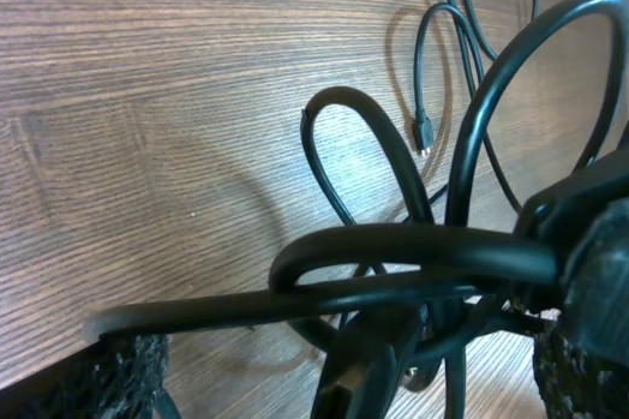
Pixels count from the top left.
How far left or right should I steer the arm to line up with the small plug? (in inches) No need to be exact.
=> right by 2
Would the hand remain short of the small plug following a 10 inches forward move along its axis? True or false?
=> False
